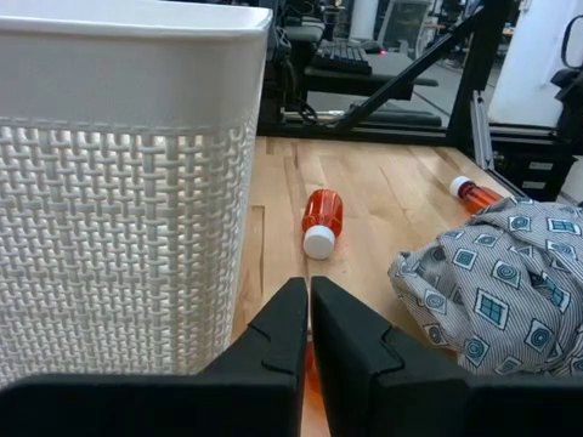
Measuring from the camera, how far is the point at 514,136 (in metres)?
0.78

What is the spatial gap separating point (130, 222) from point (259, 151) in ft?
1.78

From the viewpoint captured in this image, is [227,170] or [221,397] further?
[227,170]

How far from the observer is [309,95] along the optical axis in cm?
110.6

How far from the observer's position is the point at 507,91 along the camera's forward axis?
359.1cm

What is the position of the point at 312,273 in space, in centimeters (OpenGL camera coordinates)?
(1.9, -5.1, -36.7)

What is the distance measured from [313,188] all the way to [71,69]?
17.75 inches

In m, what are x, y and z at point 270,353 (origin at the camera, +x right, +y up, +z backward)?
(-0.003, -0.022, -0.063)

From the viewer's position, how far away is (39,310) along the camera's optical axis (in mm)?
137

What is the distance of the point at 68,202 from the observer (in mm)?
117

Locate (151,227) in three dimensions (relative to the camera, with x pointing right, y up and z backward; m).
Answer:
(-0.046, -0.003, -0.125)

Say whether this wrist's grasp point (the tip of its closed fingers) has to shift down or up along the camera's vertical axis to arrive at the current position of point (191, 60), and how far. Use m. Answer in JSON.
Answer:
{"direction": "up", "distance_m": 0.060}

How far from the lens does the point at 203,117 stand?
0.356ft

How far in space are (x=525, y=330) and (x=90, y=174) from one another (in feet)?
0.79

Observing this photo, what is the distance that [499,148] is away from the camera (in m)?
0.76

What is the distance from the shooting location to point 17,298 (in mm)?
133

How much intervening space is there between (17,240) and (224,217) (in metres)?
0.07

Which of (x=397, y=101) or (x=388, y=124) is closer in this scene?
(x=388, y=124)

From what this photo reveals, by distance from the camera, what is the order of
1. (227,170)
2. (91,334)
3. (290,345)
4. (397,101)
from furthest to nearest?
(397,101), (91,334), (227,170), (290,345)

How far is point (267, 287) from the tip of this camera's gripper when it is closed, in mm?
239

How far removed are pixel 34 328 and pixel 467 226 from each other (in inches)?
12.18

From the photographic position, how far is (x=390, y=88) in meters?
0.73

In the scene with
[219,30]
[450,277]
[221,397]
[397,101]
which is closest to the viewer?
[221,397]

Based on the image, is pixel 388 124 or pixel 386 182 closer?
pixel 386 182

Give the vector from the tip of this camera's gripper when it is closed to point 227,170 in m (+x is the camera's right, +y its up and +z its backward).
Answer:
(-0.026, 0.035, -0.015)

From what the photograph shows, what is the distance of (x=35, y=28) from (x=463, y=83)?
29.40 inches

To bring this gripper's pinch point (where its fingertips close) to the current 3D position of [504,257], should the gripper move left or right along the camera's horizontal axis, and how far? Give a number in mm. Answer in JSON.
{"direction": "right", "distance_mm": 133}
